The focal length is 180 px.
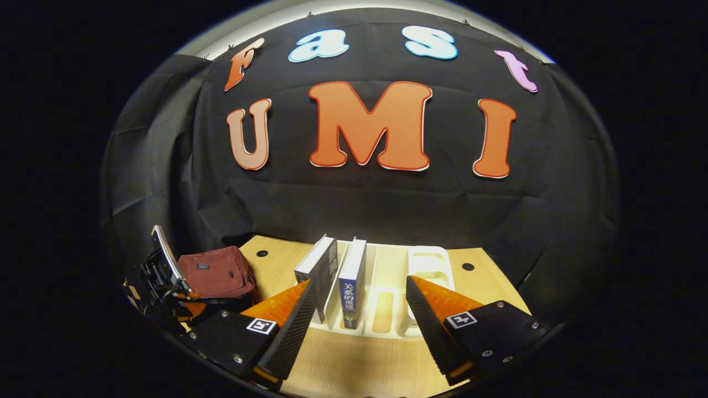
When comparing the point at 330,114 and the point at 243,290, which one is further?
the point at 330,114

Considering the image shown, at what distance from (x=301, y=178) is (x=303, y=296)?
1.740 ft

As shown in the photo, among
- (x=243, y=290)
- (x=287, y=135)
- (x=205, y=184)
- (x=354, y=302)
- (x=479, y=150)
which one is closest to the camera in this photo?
(x=354, y=302)

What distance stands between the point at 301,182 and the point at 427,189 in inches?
16.46

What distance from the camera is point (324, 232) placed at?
0.69 meters

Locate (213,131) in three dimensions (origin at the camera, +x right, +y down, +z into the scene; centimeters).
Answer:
(-67.7, -39.1, 57.9)

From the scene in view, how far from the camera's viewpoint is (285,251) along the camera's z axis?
0.70 m

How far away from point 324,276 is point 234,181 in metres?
0.66

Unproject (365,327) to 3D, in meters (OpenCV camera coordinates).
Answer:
(0.026, 0.351, 0.345)

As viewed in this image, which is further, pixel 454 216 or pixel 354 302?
pixel 454 216

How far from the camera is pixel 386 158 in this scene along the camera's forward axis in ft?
1.62

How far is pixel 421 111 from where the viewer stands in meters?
0.41

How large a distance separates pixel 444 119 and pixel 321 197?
0.49 metres

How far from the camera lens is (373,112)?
438 mm

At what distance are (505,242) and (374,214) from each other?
0.60 meters

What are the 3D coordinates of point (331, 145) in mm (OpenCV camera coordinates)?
(-74, -202, 510)

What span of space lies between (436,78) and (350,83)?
25.7cm

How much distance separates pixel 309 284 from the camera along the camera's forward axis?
0.439 feet

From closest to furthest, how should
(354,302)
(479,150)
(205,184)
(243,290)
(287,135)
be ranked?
(354,302) < (243,290) < (479,150) < (287,135) < (205,184)

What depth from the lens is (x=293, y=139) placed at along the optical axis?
53.0 cm

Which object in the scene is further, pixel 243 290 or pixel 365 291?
pixel 365 291

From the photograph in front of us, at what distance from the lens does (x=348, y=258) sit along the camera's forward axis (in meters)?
0.32

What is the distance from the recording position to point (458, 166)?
18.11 inches
